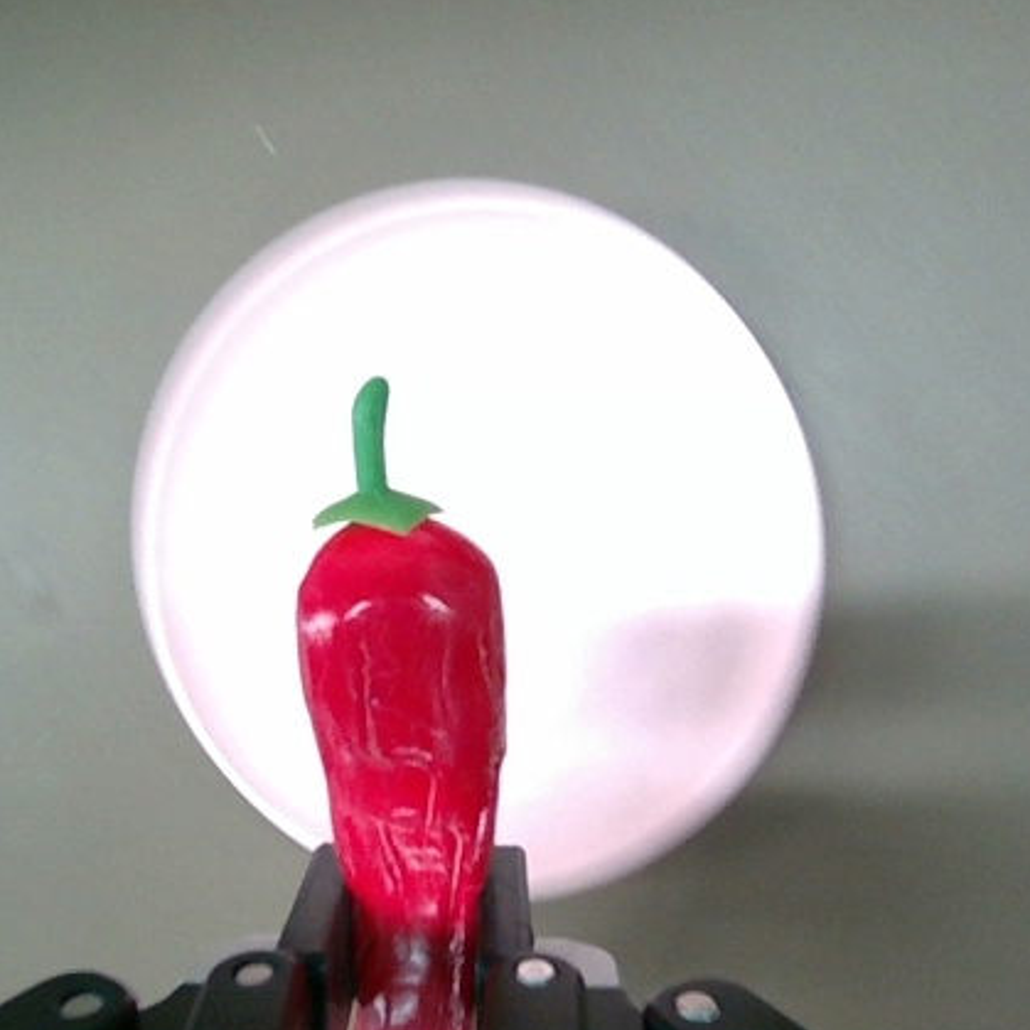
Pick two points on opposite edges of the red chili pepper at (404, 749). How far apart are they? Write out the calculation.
True size ≈ 2.6 cm
Endpoints: (321, 754), (503, 745)
Size in the image = sqrt((503 - 321)^2 + (754 - 745)^2) = 182 px
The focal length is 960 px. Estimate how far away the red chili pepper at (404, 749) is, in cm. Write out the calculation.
Depth = focal length * true size / size in the image = 960 * 2.6 / 182 = 13.7 cm
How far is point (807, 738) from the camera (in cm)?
26.3
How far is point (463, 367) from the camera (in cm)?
27.5
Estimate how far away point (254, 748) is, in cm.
28.9
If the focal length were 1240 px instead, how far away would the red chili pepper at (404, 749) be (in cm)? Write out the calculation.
Depth = focal length * true size / size in the image = 1240 * 2.6 / 182 = 17.7 cm
